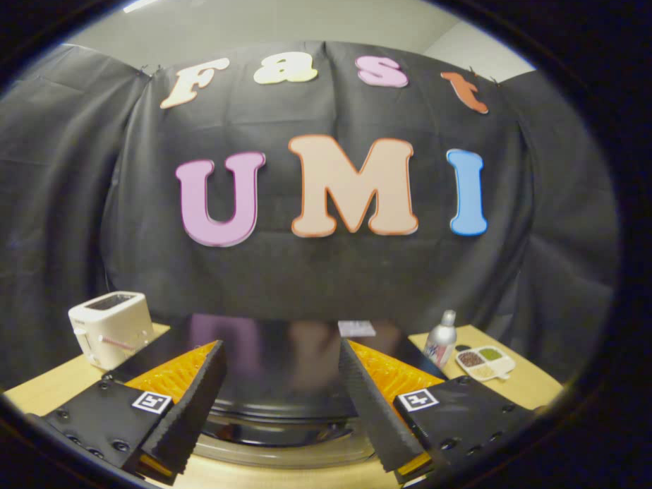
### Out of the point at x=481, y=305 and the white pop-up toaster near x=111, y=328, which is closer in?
The white pop-up toaster near x=111, y=328.

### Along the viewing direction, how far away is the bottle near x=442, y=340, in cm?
Approximately 36.8 centimetres.

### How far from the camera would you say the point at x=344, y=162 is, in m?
Approximately 0.622 metres.

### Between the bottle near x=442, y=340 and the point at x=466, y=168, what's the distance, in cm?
Approximately 62.1 centimetres.

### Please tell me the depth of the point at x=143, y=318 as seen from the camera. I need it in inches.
Approximately 17.2 inches.

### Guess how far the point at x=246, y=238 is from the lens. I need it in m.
Approximately 0.635 metres.

